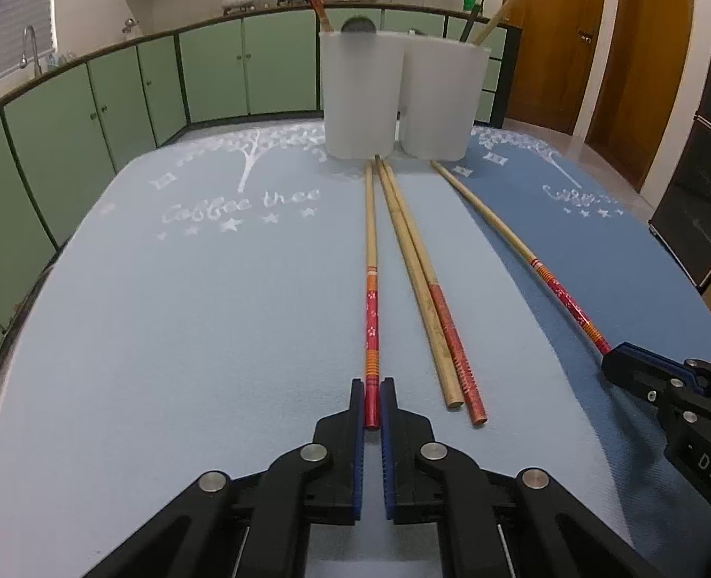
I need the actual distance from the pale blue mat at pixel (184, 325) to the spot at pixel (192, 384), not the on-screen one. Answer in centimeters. 3.7
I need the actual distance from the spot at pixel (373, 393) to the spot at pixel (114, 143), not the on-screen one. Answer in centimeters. 176.6
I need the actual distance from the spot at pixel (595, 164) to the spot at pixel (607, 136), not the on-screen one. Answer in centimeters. 61.3
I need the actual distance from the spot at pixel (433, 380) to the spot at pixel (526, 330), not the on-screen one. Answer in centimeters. 6.4
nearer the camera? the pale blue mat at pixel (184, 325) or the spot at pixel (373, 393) spot at pixel (373, 393)
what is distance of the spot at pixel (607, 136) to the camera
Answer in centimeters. 197.3
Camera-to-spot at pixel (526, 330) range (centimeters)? 16.1
